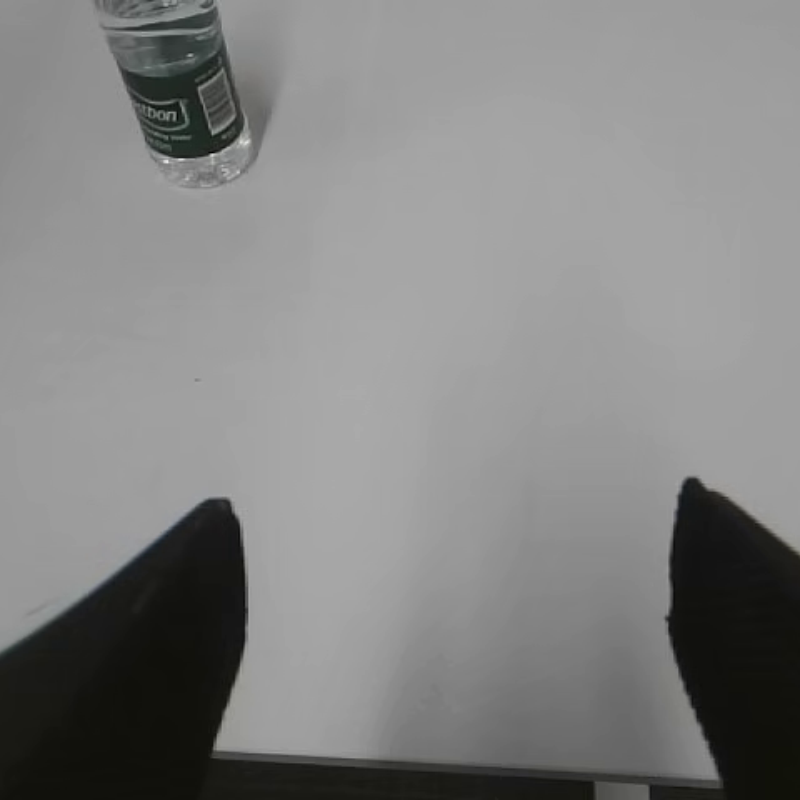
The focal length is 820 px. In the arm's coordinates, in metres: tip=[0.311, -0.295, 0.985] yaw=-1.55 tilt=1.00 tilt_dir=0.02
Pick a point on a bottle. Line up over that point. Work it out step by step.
Bottle: pixel (180, 92)
Going straight down, the gripper lands at: (444, 757)
Error right in the picture ~ -0.137 m
Error up in the picture ~ 0.311 m
Picture right, in the arm's axes = (cos(yaw), sin(yaw)) = (cos(-1.55), sin(-1.55)) = (0.021, -1.000)
Picture up, in the arm's axes = (-sin(yaw), cos(yaw)) = (1.000, 0.021)
Move = error right * picture right + error up * picture up = -0.137 * (0.021, -1.000) + 0.311 * (1.000, 0.021) = (0.308, 0.144) m
Goal = tip + move = (0.311, -0.295) + (0.308, 0.144) = (0.619, -0.151) m
Length of the move = sqrt(0.308**2 + 0.144**2) = 0.340 m
Already lined up (within 0.02 m)? 0.340 >= 0.02, so no
